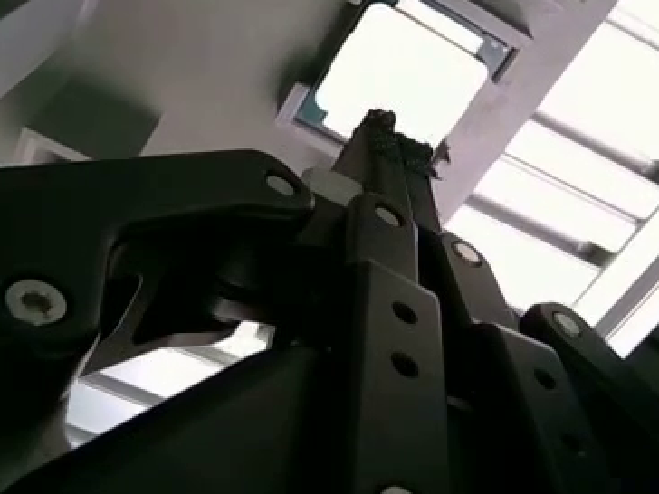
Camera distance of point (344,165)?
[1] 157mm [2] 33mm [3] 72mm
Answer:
1
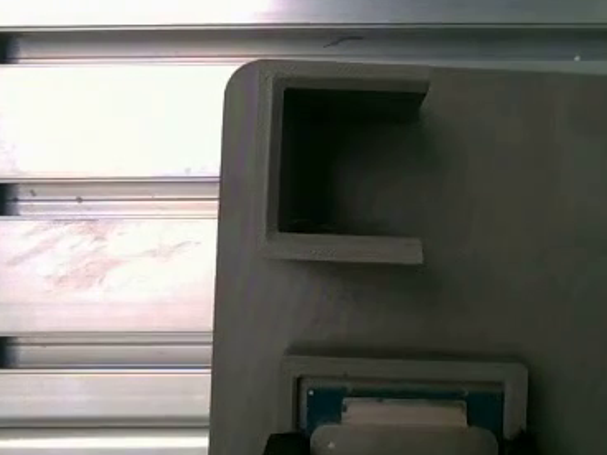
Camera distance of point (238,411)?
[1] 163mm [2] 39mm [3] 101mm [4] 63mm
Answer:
1
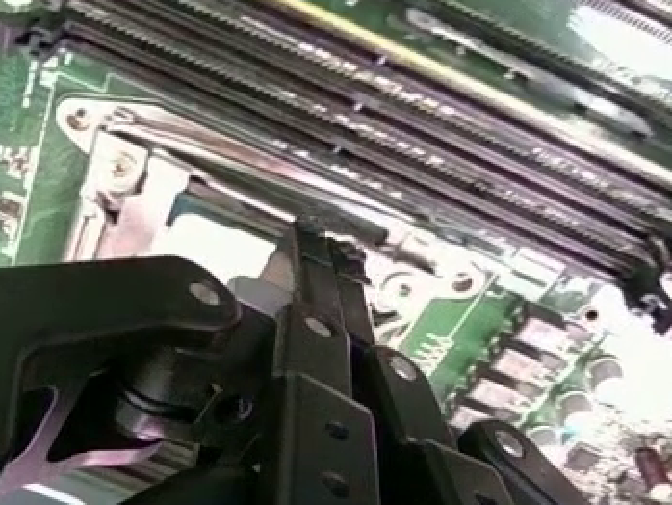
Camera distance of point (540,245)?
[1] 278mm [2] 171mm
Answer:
2
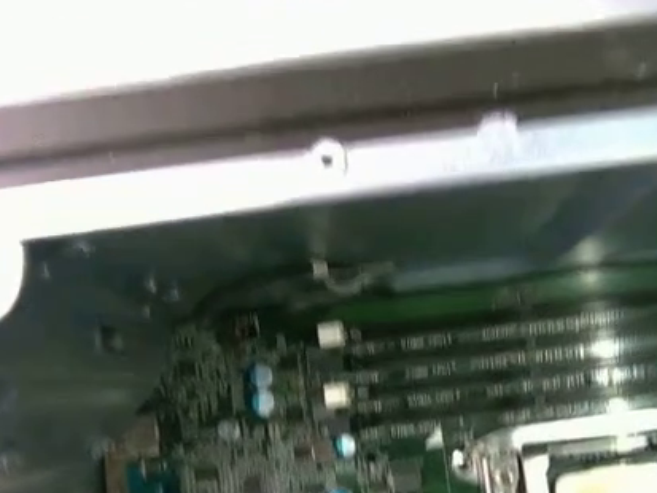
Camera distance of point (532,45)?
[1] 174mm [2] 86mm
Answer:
2
